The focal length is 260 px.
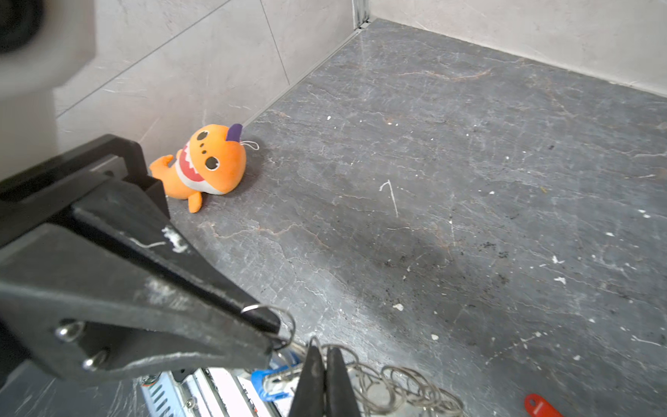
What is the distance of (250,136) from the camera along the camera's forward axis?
573 mm

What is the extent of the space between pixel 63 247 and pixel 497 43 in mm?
724

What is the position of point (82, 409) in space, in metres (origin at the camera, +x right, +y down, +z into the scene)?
(-0.362, 0.272, 0.352)

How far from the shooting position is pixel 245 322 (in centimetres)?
9.4

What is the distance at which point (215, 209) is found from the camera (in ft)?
1.606

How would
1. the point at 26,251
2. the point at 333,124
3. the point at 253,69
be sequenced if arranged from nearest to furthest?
the point at 26,251 → the point at 333,124 → the point at 253,69

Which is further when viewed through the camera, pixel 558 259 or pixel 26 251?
pixel 558 259

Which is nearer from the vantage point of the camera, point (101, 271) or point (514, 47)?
point (101, 271)

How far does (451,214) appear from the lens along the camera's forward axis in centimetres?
39.1

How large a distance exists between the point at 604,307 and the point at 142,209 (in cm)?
45.0

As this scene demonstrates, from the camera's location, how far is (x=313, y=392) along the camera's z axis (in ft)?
0.227

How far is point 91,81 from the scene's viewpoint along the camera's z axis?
0.439 m

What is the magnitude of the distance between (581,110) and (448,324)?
1.333 ft

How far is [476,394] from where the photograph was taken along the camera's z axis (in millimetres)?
285

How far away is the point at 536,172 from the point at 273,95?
24.07 inches

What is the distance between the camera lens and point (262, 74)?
2.121 feet

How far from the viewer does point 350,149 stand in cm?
49.4

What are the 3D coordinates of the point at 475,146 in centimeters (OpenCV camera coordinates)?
(23.9, -9.8, 44.2)

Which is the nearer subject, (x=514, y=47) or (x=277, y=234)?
(x=277, y=234)

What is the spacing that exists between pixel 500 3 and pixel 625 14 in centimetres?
18.5

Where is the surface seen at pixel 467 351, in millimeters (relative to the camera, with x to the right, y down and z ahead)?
(159, 159, 305)

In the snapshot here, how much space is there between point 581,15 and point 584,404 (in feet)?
1.792

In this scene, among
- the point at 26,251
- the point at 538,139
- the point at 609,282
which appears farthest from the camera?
the point at 538,139
